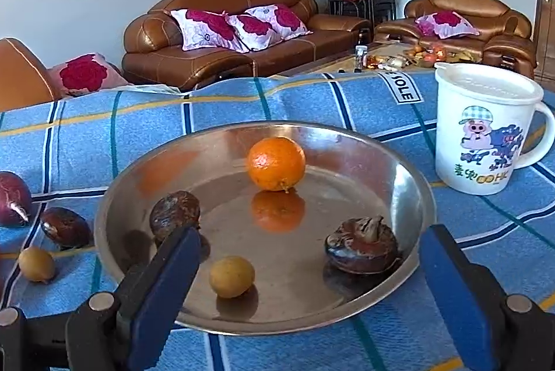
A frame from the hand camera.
**Measured side to side, is the tangerine seen at (x=276, y=162) larger than 11 centimetres?**
No

**What is the distance between the tangerine seen at (x=276, y=162) and the white printed mug seen at (x=486, y=107), measured point to point, in cm?**
17.2 centimetres

**What's the distance to the white printed mug seen at (x=486, y=107) from the camera position, in cm?**
25.1 centimetres

**Find the distance between the tangerine seen at (x=276, y=162) and the camera. In cm, please.**
28.5 centimetres

